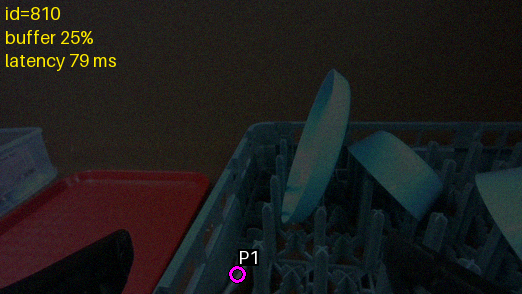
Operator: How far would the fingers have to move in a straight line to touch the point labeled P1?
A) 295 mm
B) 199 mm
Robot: B
